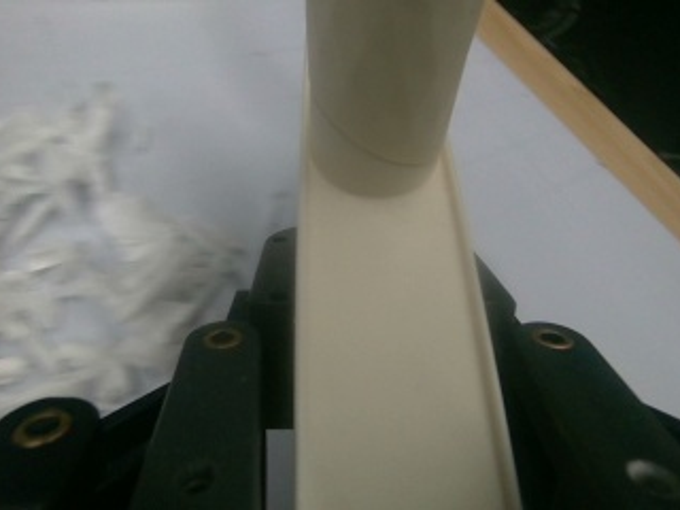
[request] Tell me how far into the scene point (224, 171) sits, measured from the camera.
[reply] Roughly 0.17 metres.
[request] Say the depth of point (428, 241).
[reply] Around 0.09 metres.
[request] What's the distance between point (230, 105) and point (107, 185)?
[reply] They're about 0.06 metres apart.
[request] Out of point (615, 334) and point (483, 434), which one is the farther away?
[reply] Point (615, 334) is farther.
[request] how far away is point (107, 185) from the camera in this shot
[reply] Close to 0.15 metres.
